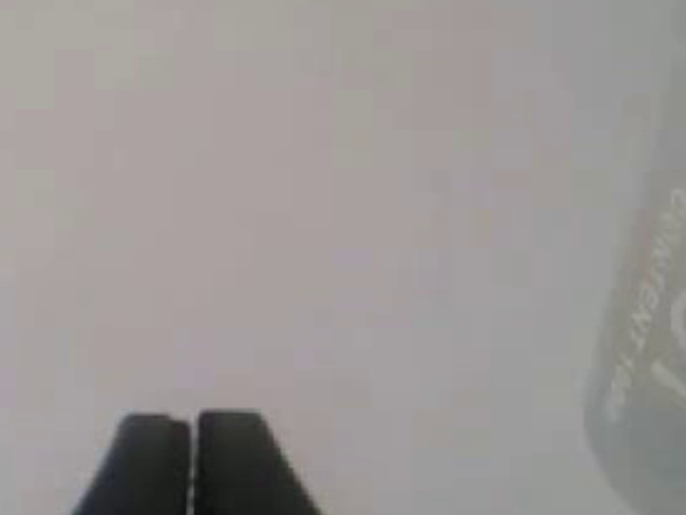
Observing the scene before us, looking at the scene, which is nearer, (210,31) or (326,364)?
(326,364)

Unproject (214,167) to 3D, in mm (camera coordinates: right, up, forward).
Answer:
(-47, 33, 450)

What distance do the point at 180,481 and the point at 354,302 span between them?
0.298 meters

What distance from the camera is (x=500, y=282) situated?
0.418 meters

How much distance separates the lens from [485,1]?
1.968 ft

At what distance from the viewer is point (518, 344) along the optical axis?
1.291 feet

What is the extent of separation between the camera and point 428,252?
16.79 inches

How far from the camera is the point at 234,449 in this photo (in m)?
0.108

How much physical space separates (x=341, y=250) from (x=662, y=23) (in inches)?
10.14

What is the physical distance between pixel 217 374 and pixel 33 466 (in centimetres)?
6.3

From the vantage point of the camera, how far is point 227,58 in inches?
20.46

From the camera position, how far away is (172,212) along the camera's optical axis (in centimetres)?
42.3

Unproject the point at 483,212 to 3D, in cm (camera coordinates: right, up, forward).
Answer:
(5.0, 1.6, 45.1)

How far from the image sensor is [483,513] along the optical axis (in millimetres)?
337

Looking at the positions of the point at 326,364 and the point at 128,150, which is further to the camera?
the point at 128,150

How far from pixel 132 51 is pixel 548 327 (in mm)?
217

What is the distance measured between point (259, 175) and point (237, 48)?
100 mm

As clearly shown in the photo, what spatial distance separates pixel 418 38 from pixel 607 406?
0.807ft

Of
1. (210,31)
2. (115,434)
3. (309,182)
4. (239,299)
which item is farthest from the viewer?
(210,31)

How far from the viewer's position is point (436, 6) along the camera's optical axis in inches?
23.15

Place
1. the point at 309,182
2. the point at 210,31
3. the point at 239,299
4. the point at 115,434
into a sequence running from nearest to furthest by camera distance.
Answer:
the point at 115,434 → the point at 239,299 → the point at 309,182 → the point at 210,31

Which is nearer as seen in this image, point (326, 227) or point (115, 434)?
point (115, 434)

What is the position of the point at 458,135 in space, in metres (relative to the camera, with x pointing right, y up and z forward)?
(0.045, 0.048, 0.492)
